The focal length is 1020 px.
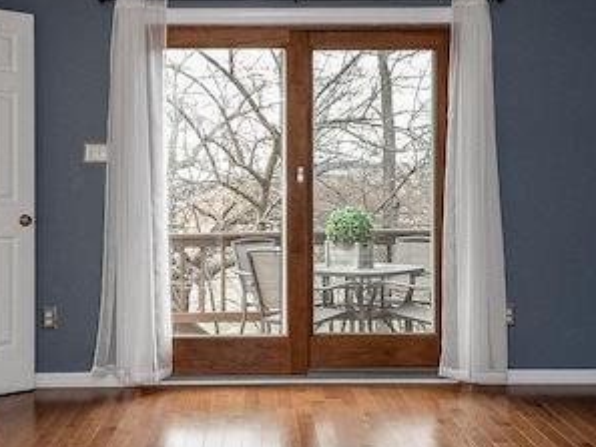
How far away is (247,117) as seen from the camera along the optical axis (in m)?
5.87

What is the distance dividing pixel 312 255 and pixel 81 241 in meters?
1.32

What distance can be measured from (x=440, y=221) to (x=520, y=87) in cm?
88

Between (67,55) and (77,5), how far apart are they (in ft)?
0.95

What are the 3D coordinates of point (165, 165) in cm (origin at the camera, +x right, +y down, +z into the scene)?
(-74, -33, 571)

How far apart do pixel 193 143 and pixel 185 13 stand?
74 cm

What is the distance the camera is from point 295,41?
5.83 m

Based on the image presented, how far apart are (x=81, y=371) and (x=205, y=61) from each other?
190 centimetres

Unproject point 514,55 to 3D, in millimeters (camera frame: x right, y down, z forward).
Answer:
(1227, -957, 5835)

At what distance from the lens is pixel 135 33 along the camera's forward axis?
5638 millimetres

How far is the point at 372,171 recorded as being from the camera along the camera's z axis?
5.90 m

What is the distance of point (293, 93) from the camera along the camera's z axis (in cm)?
584

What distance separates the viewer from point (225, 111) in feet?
19.2

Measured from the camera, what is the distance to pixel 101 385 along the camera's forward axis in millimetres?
5701

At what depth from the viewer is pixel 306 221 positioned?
587 centimetres

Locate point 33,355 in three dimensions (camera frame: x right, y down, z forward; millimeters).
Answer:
(-1474, 736, 5643)

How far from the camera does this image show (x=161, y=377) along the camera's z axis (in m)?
5.65

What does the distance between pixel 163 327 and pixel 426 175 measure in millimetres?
1734
